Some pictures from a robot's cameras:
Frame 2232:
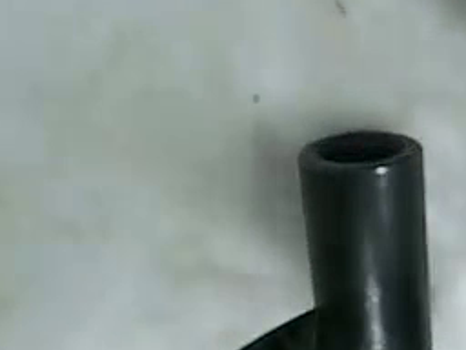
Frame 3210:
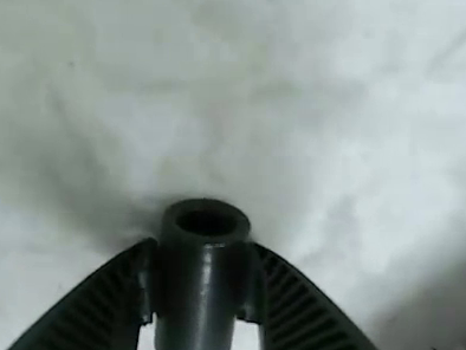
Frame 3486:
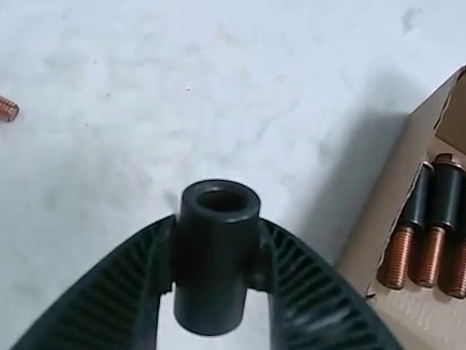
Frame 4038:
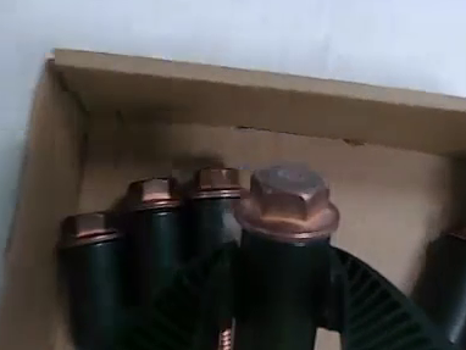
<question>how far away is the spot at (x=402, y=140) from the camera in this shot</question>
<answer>18 cm</answer>
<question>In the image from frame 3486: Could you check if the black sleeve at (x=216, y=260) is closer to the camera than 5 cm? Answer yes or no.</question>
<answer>no</answer>
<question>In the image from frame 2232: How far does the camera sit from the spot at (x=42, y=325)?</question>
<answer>13 cm</answer>
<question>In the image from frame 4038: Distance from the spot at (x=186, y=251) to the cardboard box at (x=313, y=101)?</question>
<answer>6 cm</answer>
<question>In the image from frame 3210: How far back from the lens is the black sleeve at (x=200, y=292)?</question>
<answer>12 cm</answer>
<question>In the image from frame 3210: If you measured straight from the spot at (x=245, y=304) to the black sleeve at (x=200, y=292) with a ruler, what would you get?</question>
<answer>1 cm</answer>
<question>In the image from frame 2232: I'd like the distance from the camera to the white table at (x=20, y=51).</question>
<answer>12 cm</answer>
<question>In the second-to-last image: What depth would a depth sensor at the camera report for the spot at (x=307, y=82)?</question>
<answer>28 cm</answer>
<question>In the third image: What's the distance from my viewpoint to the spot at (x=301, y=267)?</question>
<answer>11 cm</answer>
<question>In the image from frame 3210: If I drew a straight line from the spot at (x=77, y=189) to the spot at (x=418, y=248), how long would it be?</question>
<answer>9 cm</answer>
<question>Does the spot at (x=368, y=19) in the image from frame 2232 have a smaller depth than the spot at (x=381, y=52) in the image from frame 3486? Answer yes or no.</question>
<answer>yes</answer>
